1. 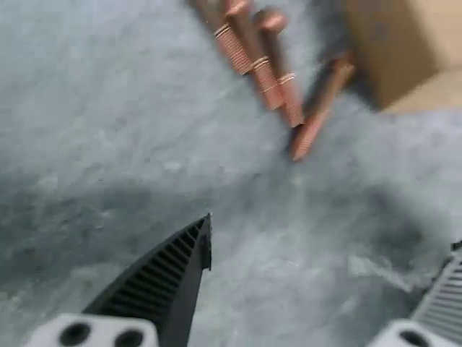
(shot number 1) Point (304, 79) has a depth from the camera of 0.20 meters.
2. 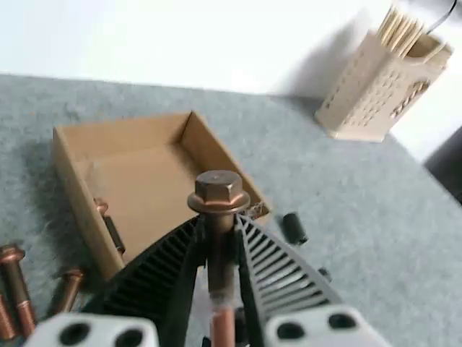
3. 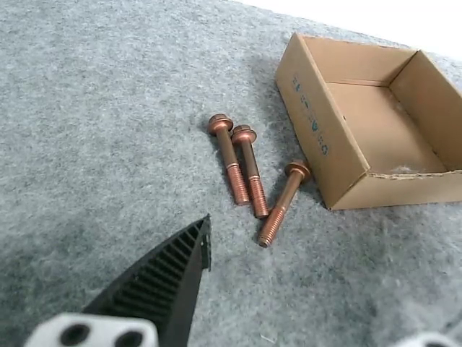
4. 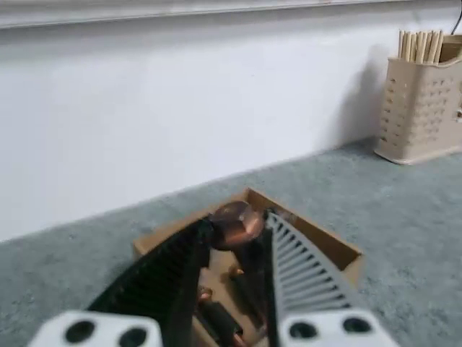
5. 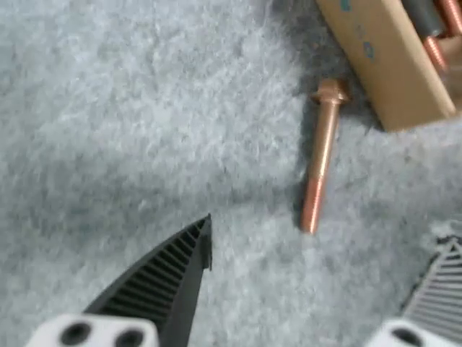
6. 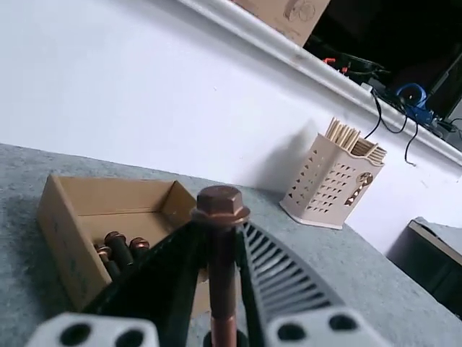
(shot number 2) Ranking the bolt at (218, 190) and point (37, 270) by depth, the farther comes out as point (37, 270).
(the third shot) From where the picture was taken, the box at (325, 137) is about 0.25 meters away.
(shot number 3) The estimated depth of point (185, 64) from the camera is 0.31 meters.
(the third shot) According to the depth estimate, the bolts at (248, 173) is 0.24 meters from the camera.
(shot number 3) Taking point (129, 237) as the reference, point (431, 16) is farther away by 0.25 meters.
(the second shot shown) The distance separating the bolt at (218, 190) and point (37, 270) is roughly 0.21 meters.
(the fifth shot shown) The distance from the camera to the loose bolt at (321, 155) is 0.16 meters.
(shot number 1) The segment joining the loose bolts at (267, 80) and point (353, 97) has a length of 0.06 meters.
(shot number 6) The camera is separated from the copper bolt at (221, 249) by 0.12 meters.
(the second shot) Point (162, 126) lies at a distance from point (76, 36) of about 0.15 meters.
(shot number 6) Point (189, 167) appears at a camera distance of 0.58 meters.
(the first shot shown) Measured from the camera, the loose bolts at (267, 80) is 0.19 meters away.
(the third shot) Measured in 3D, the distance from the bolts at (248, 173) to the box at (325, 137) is 0.06 meters.
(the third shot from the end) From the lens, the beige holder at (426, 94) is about 0.51 meters away.
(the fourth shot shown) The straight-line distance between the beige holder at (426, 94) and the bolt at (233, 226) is 0.52 meters.
